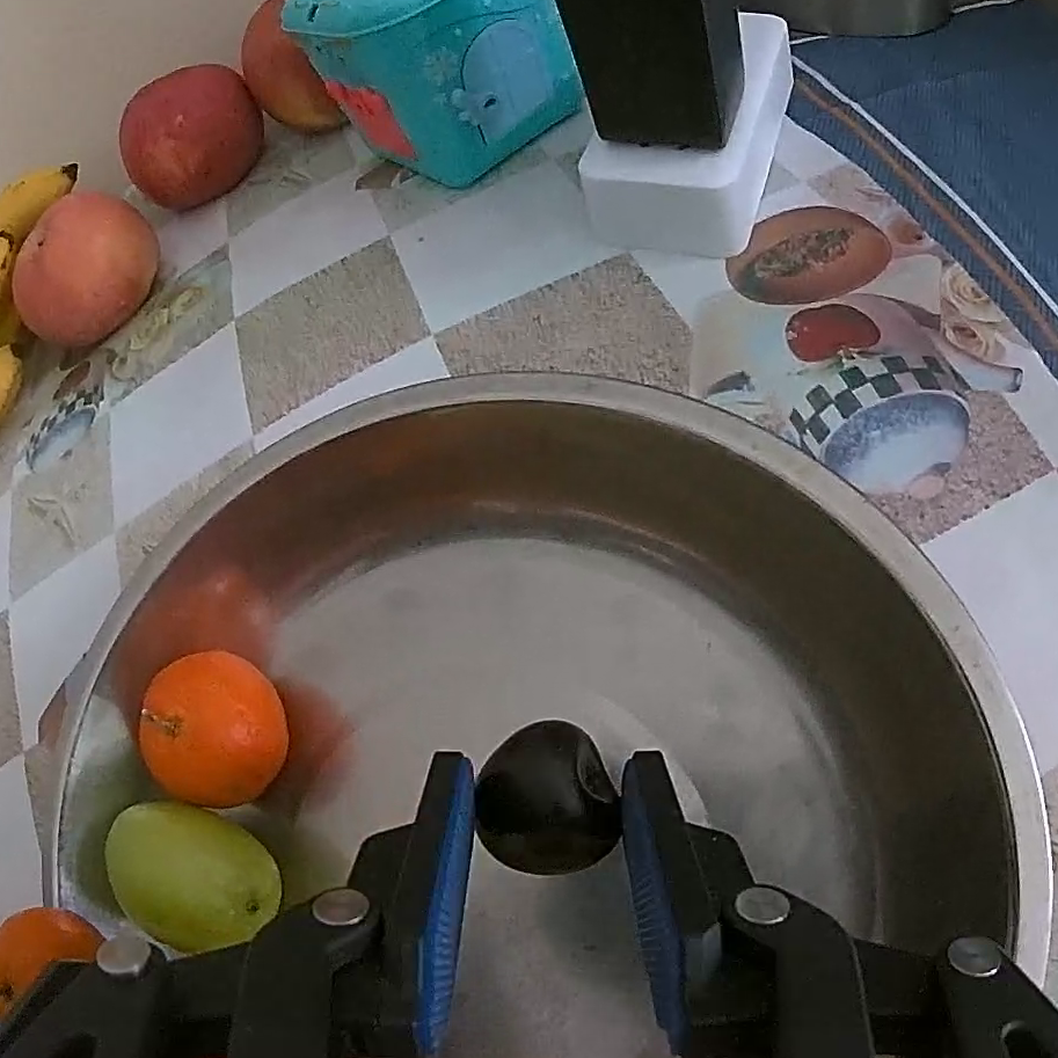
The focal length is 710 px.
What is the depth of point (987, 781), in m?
0.106
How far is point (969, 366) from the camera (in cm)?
16.1
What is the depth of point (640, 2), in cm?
12.6
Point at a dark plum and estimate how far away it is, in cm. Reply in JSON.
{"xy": [548, 810], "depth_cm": 11.6}
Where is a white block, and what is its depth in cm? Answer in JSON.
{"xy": [675, 195], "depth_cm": 17.7}
